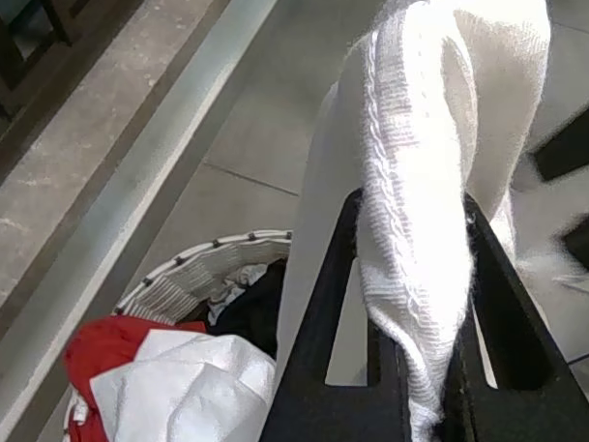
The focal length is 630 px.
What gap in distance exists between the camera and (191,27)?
907 mm

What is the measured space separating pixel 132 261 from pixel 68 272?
16.0 cm

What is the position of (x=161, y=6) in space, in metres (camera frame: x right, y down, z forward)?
(-0.189, -0.307, 0.923)

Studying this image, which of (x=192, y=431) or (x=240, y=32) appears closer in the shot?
(x=192, y=431)

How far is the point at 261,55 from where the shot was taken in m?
1.23

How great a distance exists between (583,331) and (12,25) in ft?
3.01

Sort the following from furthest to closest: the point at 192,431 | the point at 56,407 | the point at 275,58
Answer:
the point at 275,58, the point at 56,407, the point at 192,431

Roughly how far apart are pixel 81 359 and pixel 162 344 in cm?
7.8

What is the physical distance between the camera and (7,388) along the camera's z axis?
2.701 ft

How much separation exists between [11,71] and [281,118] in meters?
0.50

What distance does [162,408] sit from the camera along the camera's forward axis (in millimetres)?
527

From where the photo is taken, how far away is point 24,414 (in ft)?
2.85

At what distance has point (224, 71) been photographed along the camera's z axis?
111.9 cm

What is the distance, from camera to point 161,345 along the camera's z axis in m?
0.56

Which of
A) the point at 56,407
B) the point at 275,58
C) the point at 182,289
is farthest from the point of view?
the point at 275,58

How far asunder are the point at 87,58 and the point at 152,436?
53.1 cm

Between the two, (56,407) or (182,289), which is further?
(56,407)

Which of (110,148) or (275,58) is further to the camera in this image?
(275,58)

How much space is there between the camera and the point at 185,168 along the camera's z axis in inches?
42.49

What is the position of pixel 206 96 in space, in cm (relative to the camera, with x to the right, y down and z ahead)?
(-14.6, -20.9, 108.0)

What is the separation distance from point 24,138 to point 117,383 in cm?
37.9

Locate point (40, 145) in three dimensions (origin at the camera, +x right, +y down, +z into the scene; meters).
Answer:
(-0.312, -0.093, 0.808)

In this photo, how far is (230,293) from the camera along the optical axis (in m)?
0.73
